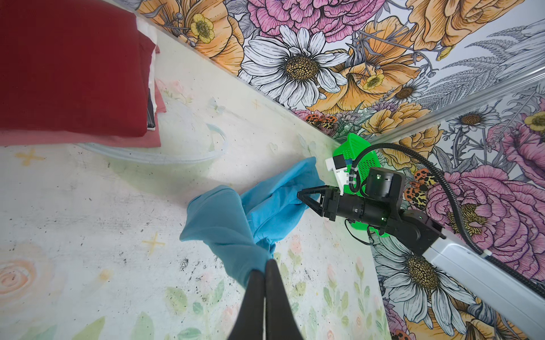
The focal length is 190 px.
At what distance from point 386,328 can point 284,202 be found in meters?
0.604

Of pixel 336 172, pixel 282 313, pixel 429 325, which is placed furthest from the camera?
pixel 429 325

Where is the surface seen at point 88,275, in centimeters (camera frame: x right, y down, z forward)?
(-22.6, 13.3, 24.4)

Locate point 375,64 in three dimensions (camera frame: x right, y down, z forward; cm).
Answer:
(33.2, -28.1, 57.7)

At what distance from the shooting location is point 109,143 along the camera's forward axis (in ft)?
0.968

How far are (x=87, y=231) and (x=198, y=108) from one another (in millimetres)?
289

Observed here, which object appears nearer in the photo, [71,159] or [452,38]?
[71,159]

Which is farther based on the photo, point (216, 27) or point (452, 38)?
point (452, 38)

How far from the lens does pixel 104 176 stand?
0.942 ft

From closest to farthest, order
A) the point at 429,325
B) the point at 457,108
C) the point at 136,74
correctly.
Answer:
1. the point at 136,74
2. the point at 429,325
3. the point at 457,108

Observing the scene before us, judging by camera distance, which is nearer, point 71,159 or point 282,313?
point 282,313

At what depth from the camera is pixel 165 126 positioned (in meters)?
0.373

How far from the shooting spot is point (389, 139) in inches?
34.73

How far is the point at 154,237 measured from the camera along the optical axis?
0.994ft

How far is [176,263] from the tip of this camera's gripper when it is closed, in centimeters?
27.9

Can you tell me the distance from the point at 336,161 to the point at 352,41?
0.315 m

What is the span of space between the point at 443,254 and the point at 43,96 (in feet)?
2.117

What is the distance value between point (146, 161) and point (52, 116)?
12.3cm

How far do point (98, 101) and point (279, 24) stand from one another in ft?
1.369

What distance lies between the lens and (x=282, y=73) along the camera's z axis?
1.955ft

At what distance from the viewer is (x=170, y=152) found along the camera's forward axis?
0.364 meters

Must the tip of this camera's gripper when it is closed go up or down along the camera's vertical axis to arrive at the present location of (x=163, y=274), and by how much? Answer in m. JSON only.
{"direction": "down", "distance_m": 0.110}

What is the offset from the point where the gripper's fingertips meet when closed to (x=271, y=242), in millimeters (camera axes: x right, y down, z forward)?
(14, 112, 331)

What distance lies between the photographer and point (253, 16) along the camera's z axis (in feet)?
1.501

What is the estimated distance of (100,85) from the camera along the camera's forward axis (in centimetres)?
27.2

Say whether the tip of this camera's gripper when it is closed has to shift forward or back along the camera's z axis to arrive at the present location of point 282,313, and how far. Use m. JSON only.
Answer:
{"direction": "back", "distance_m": 0.031}

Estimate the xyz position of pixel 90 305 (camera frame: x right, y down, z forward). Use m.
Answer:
(-0.216, 0.165, 0.237)
